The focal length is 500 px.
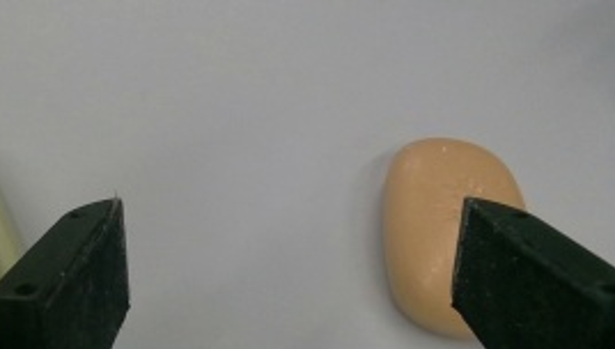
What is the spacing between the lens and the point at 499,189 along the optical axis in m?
0.212

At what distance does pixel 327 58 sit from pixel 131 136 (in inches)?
4.76

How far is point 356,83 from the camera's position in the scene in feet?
0.926

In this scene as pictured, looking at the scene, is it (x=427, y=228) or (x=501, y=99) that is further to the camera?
(x=501, y=99)

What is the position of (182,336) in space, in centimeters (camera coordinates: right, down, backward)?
(-4.7, 6.0, -17.9)

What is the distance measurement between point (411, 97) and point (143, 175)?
0.148 meters

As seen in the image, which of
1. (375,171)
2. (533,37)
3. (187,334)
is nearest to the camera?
(187,334)

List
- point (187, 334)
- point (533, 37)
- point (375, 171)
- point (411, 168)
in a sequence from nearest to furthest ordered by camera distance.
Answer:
1. point (187, 334)
2. point (411, 168)
3. point (375, 171)
4. point (533, 37)

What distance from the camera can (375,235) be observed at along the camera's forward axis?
21.9 cm

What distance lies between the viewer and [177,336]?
0.178 m

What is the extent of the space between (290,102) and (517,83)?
5.07 inches

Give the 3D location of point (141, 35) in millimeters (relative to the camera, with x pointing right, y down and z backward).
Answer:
(-98, -82, -288)

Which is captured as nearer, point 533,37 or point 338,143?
point 338,143

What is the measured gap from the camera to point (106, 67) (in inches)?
10.53

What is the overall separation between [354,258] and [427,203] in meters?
0.037

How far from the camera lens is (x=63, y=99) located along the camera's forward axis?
248 millimetres

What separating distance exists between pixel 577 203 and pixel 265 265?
14.8cm

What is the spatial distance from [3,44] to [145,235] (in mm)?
161

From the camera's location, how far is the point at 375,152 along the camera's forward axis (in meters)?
0.250

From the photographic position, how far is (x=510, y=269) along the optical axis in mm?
88

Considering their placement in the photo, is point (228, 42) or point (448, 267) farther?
point (228, 42)

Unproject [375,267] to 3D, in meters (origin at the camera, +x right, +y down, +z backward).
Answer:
(0.027, 0.038, -0.209)

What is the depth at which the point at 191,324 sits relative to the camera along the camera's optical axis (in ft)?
0.597
